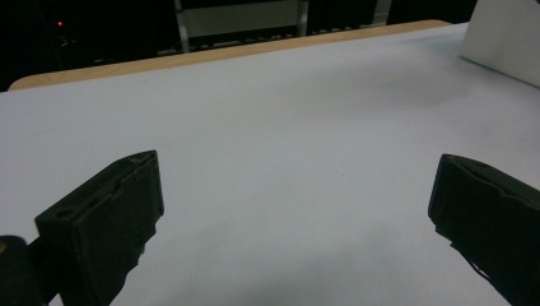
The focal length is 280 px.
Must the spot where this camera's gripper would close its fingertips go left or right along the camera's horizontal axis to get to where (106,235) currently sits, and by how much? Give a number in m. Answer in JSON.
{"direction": "left", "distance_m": 0.048}

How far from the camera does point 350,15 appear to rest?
94.69 inches

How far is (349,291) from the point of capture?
0.15m

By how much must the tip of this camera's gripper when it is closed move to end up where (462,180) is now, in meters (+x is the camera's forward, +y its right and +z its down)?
(-0.035, 0.045, 0.000)

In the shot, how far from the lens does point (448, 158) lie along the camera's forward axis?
0.08 meters

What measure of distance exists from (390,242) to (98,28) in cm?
193.0

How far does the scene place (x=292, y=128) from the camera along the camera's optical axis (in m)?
0.26

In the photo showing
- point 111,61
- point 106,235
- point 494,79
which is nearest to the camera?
point 106,235

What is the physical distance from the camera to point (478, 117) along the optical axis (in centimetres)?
27.4

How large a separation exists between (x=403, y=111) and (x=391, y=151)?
7.2 centimetres

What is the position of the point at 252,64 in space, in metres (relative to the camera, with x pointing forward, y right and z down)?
(0.370, -0.023, -0.119)

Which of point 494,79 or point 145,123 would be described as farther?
point 494,79

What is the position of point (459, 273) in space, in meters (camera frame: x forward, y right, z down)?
(0.153, 0.106, 0.067)

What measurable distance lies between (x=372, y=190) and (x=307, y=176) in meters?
0.05

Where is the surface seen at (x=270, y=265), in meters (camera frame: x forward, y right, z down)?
(0.157, 0.000, 0.064)

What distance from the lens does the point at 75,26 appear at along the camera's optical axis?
1616 millimetres

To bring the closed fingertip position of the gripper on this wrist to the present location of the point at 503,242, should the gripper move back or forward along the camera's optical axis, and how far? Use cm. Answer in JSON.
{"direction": "back", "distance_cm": 4.5}

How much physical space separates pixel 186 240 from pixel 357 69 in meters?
0.30

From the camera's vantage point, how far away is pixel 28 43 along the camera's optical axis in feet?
3.48

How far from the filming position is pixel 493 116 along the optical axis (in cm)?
27.7

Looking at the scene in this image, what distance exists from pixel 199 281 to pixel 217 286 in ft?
0.03

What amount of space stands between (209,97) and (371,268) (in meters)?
0.23

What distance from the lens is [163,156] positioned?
0.751ft

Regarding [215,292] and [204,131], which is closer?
[215,292]

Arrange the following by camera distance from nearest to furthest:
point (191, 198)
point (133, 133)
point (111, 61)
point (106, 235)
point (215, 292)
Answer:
1. point (106, 235)
2. point (215, 292)
3. point (191, 198)
4. point (133, 133)
5. point (111, 61)

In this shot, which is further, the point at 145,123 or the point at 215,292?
the point at 145,123

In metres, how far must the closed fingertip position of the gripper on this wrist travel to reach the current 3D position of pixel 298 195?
0.09
